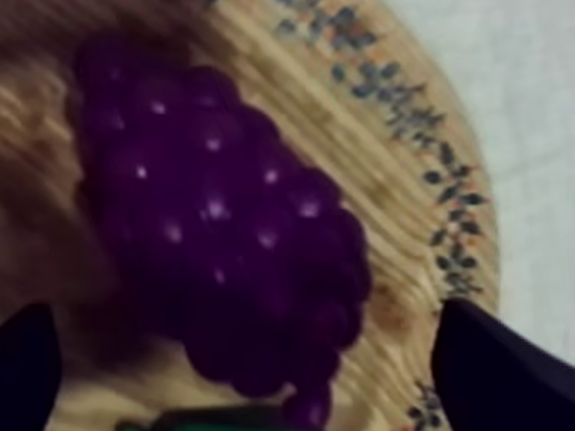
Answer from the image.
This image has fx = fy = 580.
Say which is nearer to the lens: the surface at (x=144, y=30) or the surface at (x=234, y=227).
The surface at (x=234, y=227).
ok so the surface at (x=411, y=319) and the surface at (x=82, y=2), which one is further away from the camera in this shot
The surface at (x=411, y=319).
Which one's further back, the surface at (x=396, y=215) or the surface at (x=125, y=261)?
The surface at (x=396, y=215).
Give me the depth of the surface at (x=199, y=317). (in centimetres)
15.1 cm.
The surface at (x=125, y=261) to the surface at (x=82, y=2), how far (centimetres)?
8.2 cm.
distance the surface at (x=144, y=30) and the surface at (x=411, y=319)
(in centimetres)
14.7 cm.
